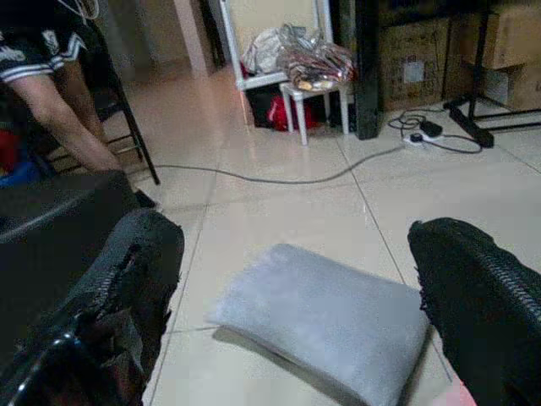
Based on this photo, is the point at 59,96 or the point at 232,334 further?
the point at 59,96

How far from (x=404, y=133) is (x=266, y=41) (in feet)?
2.80

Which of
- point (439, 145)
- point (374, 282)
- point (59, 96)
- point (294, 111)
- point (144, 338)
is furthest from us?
point (294, 111)

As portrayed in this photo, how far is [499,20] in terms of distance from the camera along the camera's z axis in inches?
53.21

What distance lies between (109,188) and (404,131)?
49.03 inches

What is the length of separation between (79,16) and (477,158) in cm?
146.2

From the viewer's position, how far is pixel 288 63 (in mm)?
1520

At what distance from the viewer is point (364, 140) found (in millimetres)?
1550

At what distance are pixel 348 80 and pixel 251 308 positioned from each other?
3.573 feet

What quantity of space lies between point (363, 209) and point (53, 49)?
3.654 ft

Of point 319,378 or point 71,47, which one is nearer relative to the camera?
point 319,378

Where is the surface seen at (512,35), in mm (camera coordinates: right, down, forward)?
(935, -642, 1359)

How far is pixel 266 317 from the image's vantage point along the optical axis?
698mm

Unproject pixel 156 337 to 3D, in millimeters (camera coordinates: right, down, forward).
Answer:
(-26, 30, 76)

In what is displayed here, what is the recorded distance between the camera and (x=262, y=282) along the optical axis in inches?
29.75

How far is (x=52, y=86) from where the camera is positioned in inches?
43.35

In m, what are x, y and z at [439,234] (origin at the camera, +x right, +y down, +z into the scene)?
(0.040, 0.008, 0.084)

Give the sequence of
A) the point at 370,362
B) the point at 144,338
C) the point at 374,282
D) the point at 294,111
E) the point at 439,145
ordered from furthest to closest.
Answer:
the point at 294,111
the point at 439,145
the point at 374,282
the point at 370,362
the point at 144,338

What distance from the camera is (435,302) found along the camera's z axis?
0.09 m

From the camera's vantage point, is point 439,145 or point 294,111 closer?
point 439,145

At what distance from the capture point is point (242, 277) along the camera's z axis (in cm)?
78.9

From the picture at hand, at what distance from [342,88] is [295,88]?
20.5 cm

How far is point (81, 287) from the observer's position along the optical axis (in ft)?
0.20
